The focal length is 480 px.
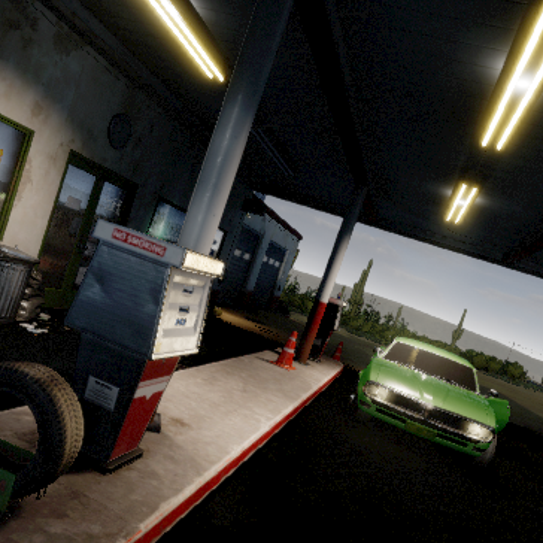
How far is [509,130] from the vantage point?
534 centimetres

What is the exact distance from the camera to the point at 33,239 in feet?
23.8

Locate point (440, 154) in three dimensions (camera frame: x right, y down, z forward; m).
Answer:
(2.56, -1.73, 7.35)

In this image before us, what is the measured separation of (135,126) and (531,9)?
6604 mm

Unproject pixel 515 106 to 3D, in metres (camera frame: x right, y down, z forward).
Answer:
(2.49, -1.65, 5.01)

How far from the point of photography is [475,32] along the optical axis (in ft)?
14.1

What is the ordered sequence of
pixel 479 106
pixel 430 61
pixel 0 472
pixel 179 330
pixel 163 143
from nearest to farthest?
pixel 0 472, pixel 179 330, pixel 430 61, pixel 479 106, pixel 163 143

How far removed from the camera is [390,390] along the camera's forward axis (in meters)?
6.47

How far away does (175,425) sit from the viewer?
4171 millimetres

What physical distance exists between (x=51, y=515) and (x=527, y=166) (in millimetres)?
6850

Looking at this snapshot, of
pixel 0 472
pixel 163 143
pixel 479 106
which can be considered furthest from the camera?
pixel 163 143

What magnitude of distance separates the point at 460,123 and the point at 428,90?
80 centimetres

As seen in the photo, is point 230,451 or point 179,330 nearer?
point 179,330

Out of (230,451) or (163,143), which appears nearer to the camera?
(230,451)

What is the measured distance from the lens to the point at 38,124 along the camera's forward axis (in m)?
6.77

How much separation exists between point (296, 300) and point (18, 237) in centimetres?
4166

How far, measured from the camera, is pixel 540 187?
7207 mm

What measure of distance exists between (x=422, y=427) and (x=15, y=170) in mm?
6531

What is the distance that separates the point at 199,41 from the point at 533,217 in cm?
646

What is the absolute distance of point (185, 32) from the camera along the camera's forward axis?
231 inches

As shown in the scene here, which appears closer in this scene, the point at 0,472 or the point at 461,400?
the point at 0,472

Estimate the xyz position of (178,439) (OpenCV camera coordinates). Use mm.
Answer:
(-779, 1419, 3897)

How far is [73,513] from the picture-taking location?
8.08ft
